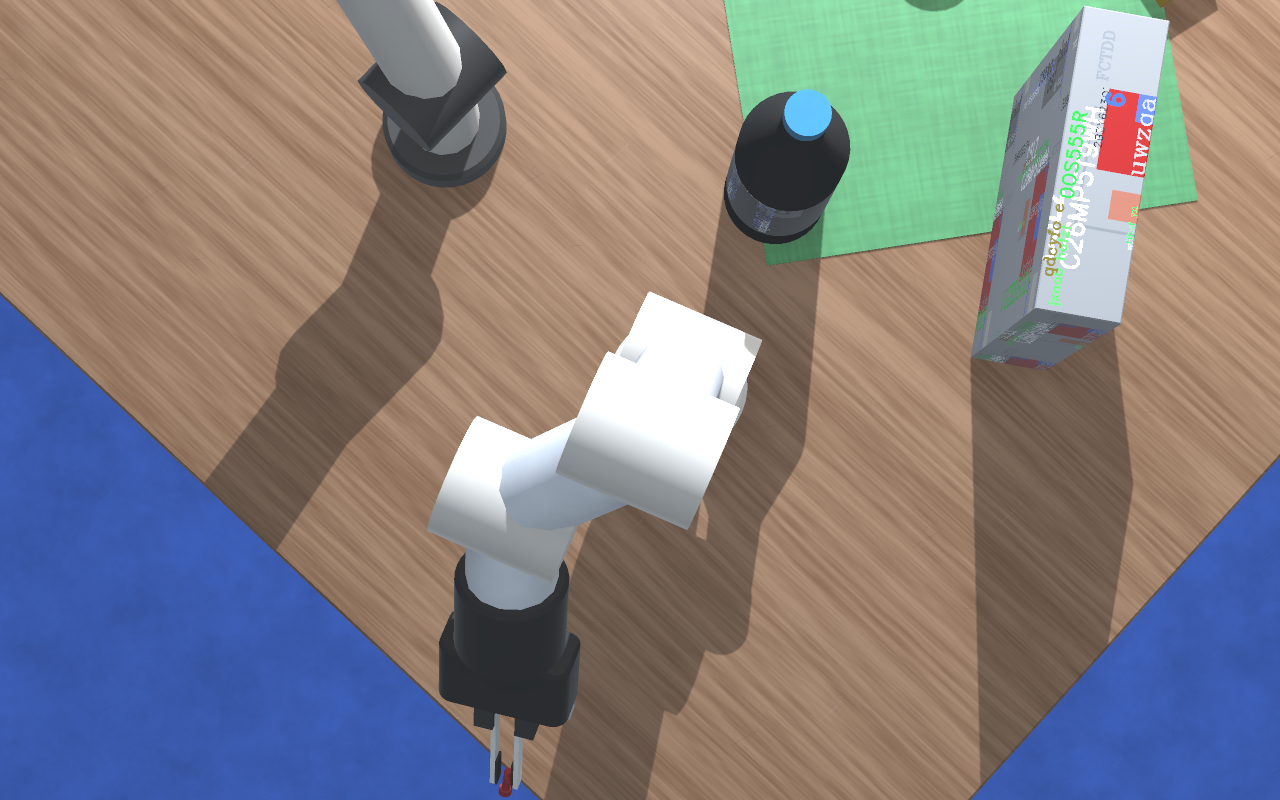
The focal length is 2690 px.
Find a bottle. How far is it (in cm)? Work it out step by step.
Position in the image: (786, 166)
Edge pixels: (735, 148), (837, 182)
Span in pixels = sqrt((837 - 735)**2 + (182 - 148)**2) = 108 px
Real span ~ 7.2 cm
Depth = focal length * real span / span in pixels = 2690 * 7.2 / 108 = 179.3 cm
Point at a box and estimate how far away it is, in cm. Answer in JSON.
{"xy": [1071, 191], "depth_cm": 171.1}
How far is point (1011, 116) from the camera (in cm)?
200.0
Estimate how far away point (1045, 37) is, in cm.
201.1
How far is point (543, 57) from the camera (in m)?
2.004
